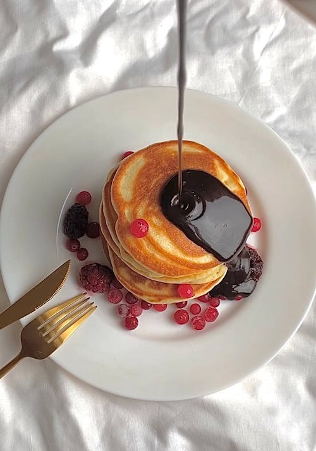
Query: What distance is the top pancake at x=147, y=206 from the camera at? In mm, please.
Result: 665 mm
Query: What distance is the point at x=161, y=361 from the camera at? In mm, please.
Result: 707 mm
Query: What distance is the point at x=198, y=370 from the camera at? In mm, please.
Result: 705 mm
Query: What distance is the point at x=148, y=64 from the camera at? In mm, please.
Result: 808 mm
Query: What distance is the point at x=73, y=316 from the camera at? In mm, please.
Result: 708 mm
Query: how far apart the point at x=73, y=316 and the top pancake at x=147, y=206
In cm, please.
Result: 12 cm
